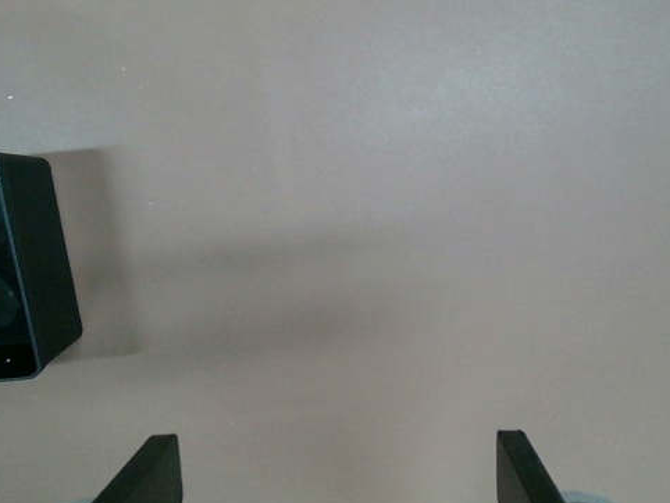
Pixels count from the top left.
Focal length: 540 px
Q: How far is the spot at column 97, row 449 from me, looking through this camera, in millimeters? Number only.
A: 718
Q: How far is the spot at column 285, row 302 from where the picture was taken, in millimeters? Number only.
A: 655
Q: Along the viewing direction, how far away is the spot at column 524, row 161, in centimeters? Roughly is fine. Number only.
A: 60
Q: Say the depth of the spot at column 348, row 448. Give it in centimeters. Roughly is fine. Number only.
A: 68
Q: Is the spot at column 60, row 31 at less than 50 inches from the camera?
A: Yes.
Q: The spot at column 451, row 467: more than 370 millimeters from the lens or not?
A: Yes.
